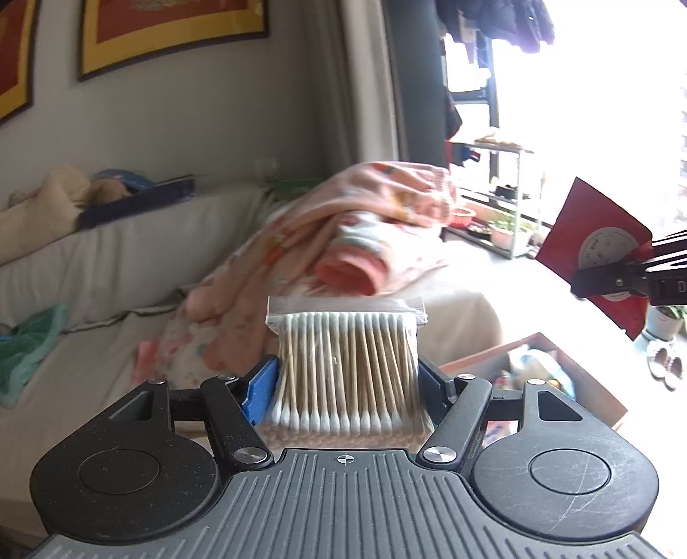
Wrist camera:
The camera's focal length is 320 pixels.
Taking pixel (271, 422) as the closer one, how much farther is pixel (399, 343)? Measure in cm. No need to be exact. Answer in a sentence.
Pixel (399, 343) is 3 centimeters farther back.
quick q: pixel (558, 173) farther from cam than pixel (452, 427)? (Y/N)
Y.
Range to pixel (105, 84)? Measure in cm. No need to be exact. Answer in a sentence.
The depth is 70 centimeters.
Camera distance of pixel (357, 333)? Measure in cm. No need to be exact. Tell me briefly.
About 14 centimeters.
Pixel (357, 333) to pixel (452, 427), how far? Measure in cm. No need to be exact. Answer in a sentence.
I'd say 8 centimeters.
